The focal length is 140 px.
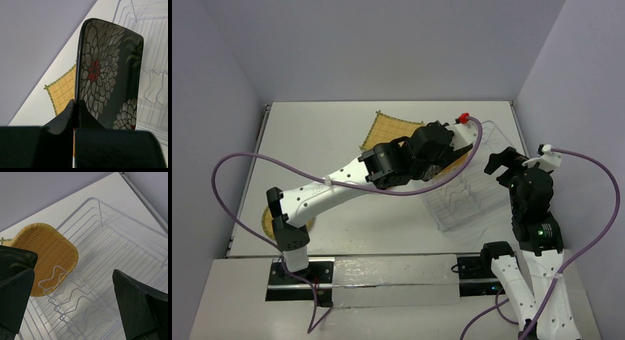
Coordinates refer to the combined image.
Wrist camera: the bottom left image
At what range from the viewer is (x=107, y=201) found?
543mm

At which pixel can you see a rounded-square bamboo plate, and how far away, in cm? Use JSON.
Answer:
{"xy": [46, 256], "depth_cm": 37.0}

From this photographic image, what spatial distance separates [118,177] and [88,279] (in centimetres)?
44.9

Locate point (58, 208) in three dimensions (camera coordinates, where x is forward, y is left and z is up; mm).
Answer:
(620, 114, 216)

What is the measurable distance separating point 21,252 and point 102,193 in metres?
0.48

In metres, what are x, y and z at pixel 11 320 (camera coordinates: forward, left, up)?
(0.100, 0.054, -0.048)

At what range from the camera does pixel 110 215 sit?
51.2 cm

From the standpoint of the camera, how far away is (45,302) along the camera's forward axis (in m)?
0.45

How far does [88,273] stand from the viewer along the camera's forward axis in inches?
17.43

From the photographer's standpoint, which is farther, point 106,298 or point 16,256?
point 106,298

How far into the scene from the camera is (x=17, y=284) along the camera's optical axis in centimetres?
11.0

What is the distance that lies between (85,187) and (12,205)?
34.4 centimetres

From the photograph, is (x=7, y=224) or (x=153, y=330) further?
(x=7, y=224)

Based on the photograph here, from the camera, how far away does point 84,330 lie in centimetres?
37.7

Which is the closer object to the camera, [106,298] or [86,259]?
[106,298]

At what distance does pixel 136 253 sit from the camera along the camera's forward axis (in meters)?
0.42

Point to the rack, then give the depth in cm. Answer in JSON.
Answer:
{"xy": [120, 252], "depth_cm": 43.7}

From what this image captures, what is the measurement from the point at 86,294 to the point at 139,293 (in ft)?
1.11

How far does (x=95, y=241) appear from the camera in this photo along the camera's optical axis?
0.49 m
